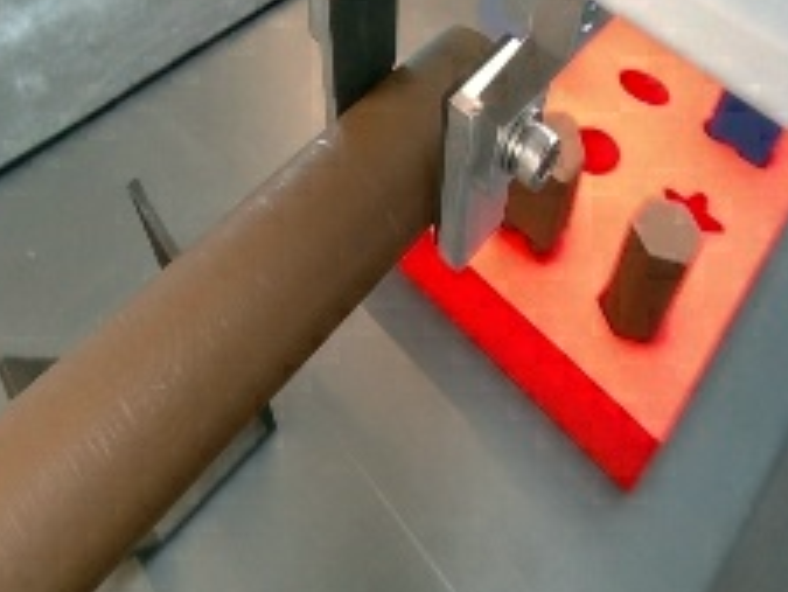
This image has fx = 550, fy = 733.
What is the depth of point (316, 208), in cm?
11.9
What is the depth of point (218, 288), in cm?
11.1
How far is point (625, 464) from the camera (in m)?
0.291
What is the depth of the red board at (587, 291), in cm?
32.4
